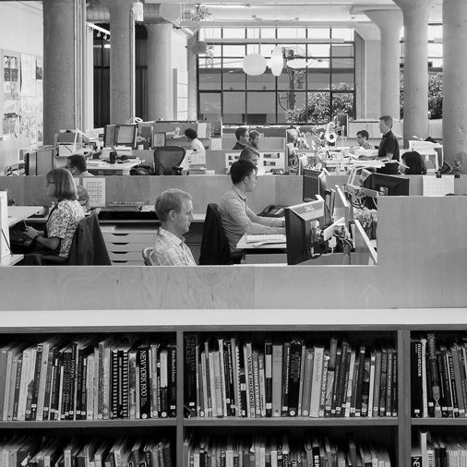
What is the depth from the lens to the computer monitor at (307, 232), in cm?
565.2
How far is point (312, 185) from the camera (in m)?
8.70
